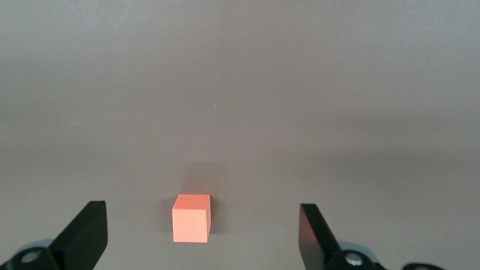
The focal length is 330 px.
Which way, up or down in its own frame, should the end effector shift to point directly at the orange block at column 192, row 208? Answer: Down.
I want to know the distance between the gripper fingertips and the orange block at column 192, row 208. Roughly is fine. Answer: Roughly 447 millimeters.
